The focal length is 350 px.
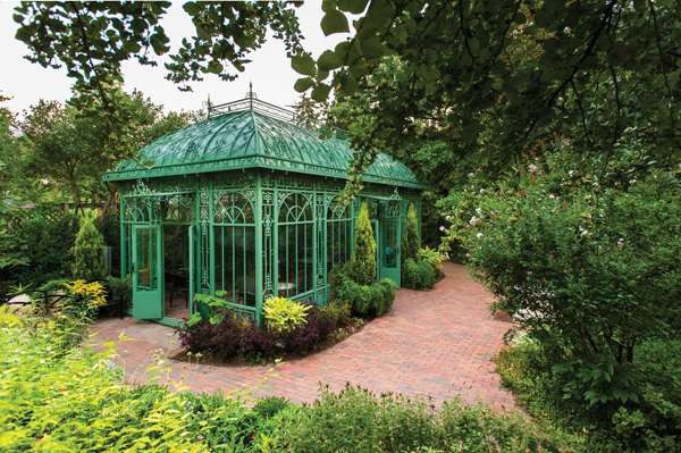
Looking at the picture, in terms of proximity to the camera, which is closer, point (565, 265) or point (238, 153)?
point (565, 265)

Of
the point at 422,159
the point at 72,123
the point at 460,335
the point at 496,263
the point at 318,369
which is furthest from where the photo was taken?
the point at 422,159

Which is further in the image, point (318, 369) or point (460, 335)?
point (460, 335)

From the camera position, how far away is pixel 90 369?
2408mm

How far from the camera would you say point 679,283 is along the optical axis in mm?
2709

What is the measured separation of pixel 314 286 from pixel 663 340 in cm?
561

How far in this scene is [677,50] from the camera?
122 cm

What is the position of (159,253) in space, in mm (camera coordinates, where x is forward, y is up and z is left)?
(7293, -567, 3770)

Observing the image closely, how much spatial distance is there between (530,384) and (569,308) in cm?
149

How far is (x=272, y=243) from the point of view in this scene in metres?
6.36

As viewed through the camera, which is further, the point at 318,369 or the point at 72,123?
the point at 72,123

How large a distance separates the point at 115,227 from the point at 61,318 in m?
6.56

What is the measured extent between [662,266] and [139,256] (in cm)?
827

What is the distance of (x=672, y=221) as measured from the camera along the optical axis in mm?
2844

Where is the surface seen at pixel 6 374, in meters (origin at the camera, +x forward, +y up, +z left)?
(1.94, -0.82, 1.85)

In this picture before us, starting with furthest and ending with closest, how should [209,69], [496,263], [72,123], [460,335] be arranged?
[72,123] > [460,335] > [496,263] > [209,69]

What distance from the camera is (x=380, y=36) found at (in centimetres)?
80

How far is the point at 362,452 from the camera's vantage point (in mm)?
2297

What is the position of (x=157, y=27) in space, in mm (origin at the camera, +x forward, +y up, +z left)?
(1348, 764, 705)

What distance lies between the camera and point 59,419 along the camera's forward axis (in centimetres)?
190

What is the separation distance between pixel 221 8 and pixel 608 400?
393 cm

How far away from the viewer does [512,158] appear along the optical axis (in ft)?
5.49

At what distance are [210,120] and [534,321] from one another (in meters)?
7.34
